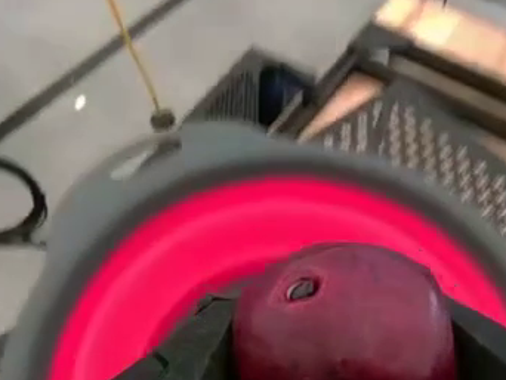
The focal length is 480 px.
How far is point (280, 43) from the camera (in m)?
1.93
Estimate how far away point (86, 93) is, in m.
1.73
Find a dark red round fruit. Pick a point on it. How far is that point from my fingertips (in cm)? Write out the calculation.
Where the fingertips would meet: at (337, 310), depth ~ 11.0 cm
Dark red round fruit: at (343, 354), depth ~ 7.8 cm
Forward = object depth - fingertip depth = 7.8 - 11.0 = -3.2 cm
Right of the fingertips ~ -0.2 cm
Down from the fingertips ~ 0.2 cm
Total distance = sqrt(forward**2 + right**2 + down**2) = sqrt((-3.2)**2 + (-0.2)**2 + 0.2**2) = 3.2 cm
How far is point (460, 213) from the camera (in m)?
0.20
